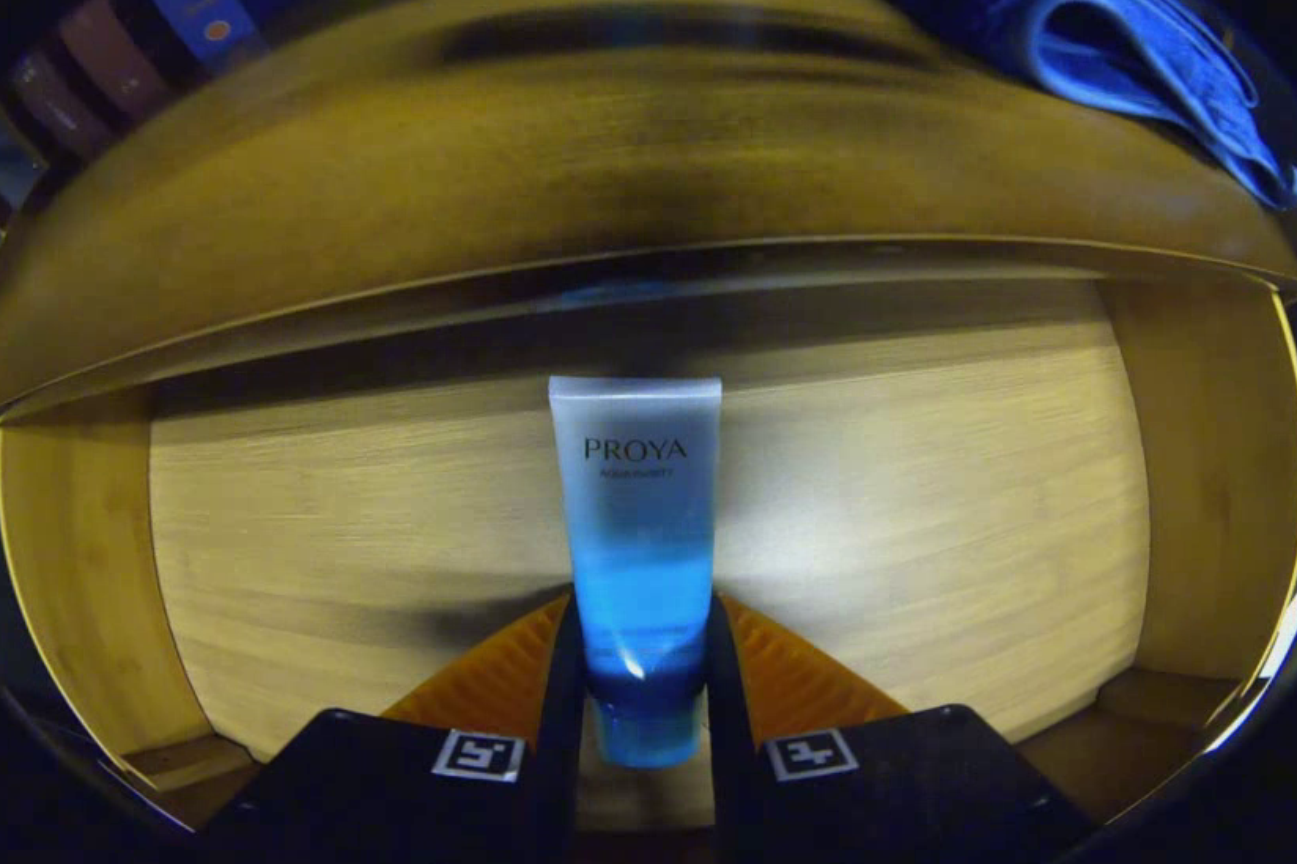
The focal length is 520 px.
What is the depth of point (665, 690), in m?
0.11
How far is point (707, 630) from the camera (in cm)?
12.0
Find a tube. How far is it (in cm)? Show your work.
Location: (638, 556)
Edge pixels: (571, 572), (713, 574)
Apparent size = √((713 - 571)² + (574 - 572)²) = 142 px
Real size ≈ 3.2 cm
Depth = focal length × real size / apparent size = 520 × 3.2 / 142 = 11.7 cm
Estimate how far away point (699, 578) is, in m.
0.11
